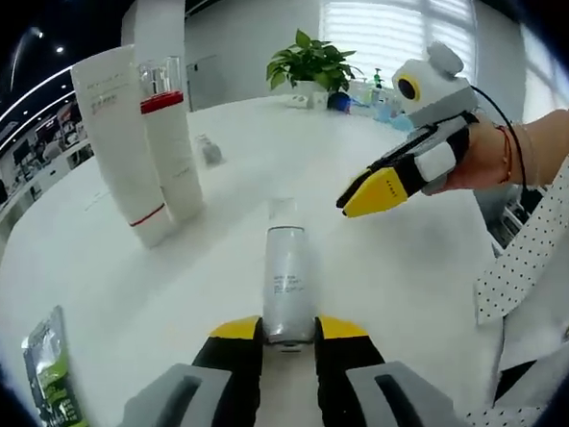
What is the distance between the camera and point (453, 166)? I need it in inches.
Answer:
Approximately 4.1 in.
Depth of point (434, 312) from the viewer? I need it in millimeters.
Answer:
Maybe 113 mm.
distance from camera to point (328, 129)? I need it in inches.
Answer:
I'd estimate 19.4 in.
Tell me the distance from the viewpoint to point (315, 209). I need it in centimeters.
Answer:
It's about 21.6 cm away.
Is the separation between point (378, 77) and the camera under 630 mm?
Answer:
no
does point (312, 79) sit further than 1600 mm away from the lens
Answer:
no
